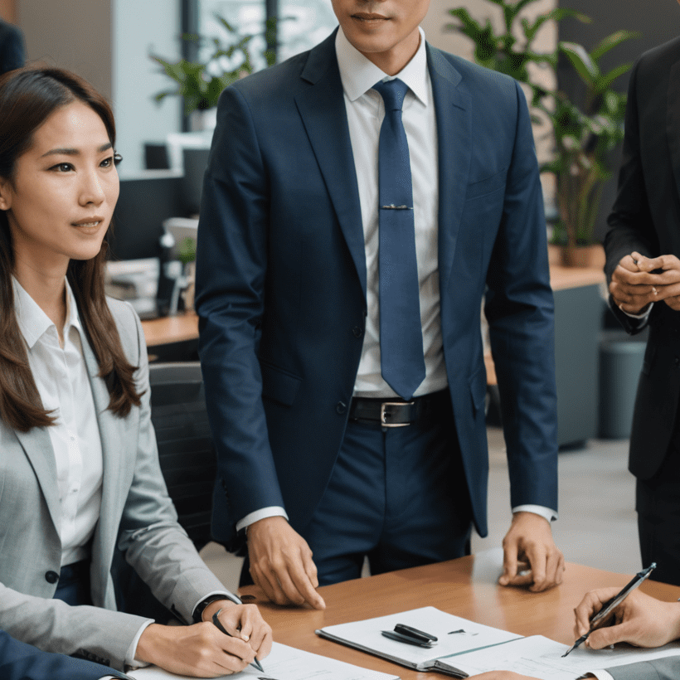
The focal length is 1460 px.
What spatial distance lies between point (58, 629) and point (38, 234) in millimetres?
646

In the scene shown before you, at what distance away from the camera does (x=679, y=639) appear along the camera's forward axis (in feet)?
6.80

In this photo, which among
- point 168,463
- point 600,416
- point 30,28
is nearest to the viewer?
point 168,463

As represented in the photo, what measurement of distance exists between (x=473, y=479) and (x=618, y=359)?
4.82 metres

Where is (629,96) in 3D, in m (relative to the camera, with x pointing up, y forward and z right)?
(0.51, 3.08, 0.61)

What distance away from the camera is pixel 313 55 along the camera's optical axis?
263cm

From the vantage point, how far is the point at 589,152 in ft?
25.7

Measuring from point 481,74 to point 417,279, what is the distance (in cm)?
43

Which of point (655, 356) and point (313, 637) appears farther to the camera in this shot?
point (655, 356)

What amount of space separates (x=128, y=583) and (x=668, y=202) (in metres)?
1.28

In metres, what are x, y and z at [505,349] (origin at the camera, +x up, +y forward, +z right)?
(-0.02, 2.69, 0.31)

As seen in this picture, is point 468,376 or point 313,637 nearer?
point 313,637

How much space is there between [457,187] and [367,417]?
1.43 ft

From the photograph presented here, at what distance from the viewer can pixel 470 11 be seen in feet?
32.6

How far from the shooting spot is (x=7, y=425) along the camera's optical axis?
7.18 feet

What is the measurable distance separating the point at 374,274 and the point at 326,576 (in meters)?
0.54

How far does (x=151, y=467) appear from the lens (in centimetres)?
246

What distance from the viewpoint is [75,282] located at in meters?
2.43

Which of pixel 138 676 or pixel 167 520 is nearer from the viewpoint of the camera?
pixel 138 676

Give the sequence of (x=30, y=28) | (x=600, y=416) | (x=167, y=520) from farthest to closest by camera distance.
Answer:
(x=30, y=28), (x=600, y=416), (x=167, y=520)

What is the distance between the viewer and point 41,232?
2301 millimetres

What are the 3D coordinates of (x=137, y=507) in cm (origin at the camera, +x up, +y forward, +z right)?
(-28, 242, -34)

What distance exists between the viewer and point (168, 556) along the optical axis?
7.67 feet
